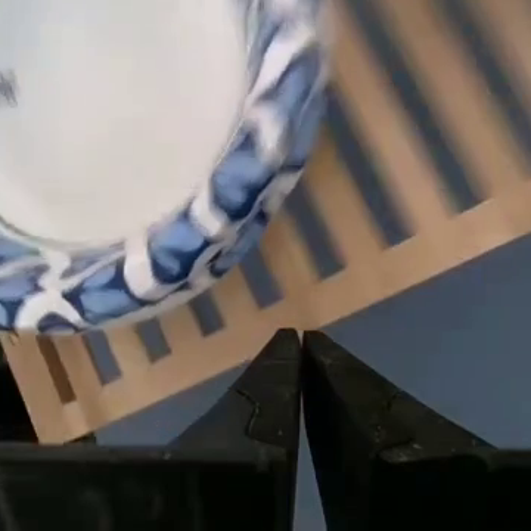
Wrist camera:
In the left-right direction, the patterned dish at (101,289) is displaced from the claw by 5.2 centimeters left.
The camera's distance to the patterned dish comes out to 12.4 centimeters.
